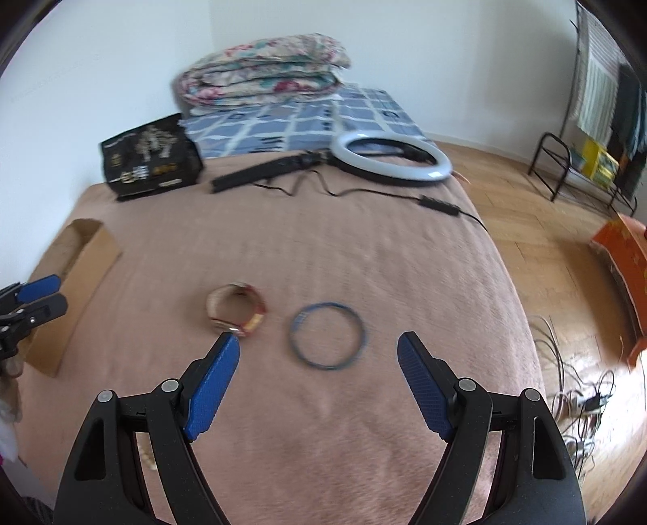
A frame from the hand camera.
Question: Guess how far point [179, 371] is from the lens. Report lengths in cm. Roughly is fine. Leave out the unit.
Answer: 20

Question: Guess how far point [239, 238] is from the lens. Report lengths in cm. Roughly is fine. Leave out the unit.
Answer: 32

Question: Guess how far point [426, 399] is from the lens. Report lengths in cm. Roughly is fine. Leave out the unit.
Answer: 8

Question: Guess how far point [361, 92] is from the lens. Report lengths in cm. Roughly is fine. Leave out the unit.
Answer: 104

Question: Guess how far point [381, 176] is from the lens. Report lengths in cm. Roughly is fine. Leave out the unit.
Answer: 40

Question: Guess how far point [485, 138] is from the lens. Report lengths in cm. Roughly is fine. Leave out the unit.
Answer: 125

